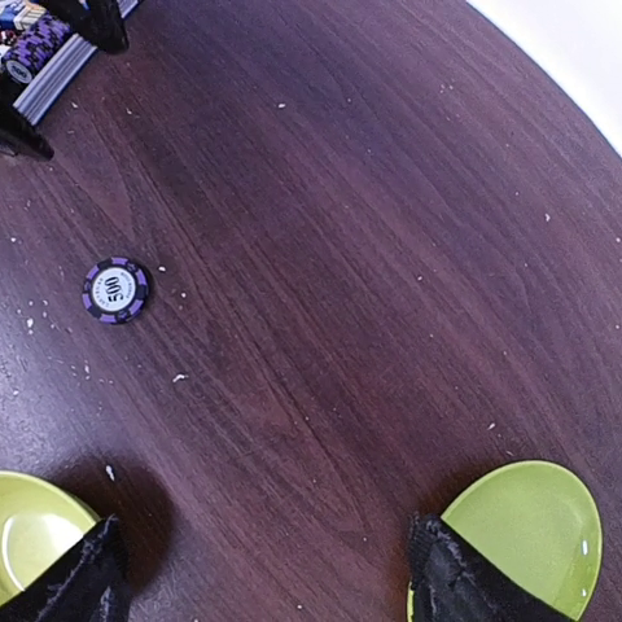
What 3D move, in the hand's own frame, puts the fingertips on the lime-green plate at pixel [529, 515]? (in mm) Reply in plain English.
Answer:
The fingertips will meet the lime-green plate at pixel [529, 515] after a gripper-frame move of 171 mm to the right, 127 mm down and 93 mm forward.
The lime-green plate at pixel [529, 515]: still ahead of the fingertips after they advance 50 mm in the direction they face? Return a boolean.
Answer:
True
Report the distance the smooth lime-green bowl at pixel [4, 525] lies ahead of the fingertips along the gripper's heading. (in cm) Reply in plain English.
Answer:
The gripper's remaining advance to be level with the smooth lime-green bowl at pixel [4, 525] is 7.3 cm.
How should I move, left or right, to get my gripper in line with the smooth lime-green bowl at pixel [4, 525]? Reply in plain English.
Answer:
For alignment with the smooth lime-green bowl at pixel [4, 525], the direction of travel is left.
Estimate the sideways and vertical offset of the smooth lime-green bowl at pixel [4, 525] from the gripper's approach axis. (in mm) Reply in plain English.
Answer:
The sideways and vertical offset from the gripper's axis to the smooth lime-green bowl at pixel [4, 525] is 152 mm to the left and 110 mm down.
